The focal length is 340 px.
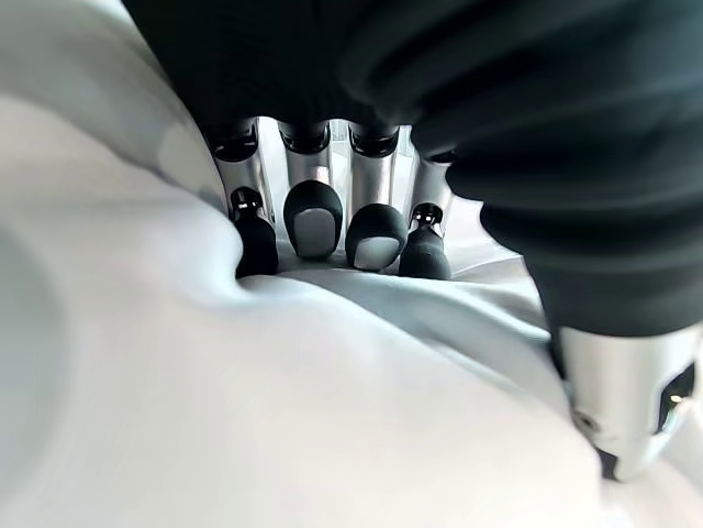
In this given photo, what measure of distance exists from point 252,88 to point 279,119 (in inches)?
0.43

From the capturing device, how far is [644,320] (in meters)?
0.07

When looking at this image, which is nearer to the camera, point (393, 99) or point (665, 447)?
point (393, 99)

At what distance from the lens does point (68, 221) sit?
0.06 metres

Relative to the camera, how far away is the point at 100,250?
2.45 inches

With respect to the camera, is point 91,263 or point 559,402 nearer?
point 91,263

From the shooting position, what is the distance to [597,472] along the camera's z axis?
0.08m

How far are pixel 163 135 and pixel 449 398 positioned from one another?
3.42 inches

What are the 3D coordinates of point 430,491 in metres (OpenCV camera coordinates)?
(0.013, 0.038, 0.064)

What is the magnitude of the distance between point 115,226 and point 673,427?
13.6 cm

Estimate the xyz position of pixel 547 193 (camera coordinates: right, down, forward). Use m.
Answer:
(0.031, -0.015, 0.057)

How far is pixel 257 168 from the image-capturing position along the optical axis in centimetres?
10.5

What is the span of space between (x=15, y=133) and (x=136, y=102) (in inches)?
0.92

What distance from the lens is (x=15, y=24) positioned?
0.204 ft

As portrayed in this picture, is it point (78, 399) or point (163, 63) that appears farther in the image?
point (163, 63)

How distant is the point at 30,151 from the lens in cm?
6.2

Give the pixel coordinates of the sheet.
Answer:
[275, 418]

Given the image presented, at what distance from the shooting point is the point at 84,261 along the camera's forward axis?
0.198 ft
